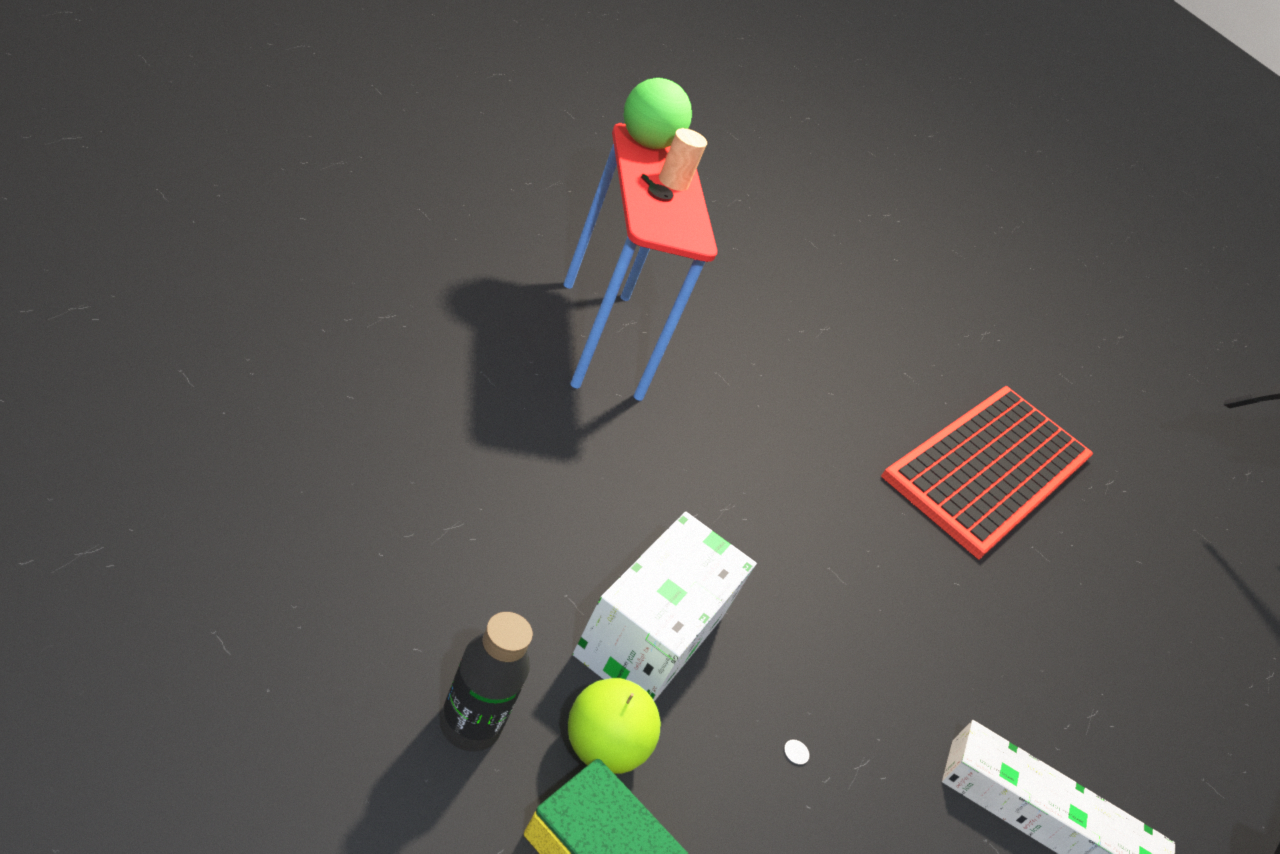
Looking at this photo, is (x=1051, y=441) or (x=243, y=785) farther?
(x=1051, y=441)

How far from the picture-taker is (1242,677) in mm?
1098

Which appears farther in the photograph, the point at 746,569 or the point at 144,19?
the point at 144,19

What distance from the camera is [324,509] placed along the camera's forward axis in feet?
2.834

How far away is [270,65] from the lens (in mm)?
1331

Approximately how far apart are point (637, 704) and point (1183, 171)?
78.84 inches

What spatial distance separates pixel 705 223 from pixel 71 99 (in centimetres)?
69.8

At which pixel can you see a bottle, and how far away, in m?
(487, 683), 0.703 m

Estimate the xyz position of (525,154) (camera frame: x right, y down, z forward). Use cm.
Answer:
(-14.7, -34.9, 138.2)

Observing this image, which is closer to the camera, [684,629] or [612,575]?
[684,629]

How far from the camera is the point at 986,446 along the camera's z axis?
122.2 cm

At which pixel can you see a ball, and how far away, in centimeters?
(656,112), 102.7 centimeters

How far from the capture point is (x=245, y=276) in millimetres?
1034

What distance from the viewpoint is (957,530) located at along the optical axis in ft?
3.598

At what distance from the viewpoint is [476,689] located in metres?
0.708

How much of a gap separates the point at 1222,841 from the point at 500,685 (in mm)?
660

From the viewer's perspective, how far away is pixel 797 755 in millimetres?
841

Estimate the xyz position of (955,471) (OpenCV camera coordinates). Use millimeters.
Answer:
(340, 48, 1162)

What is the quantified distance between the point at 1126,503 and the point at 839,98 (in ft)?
3.089
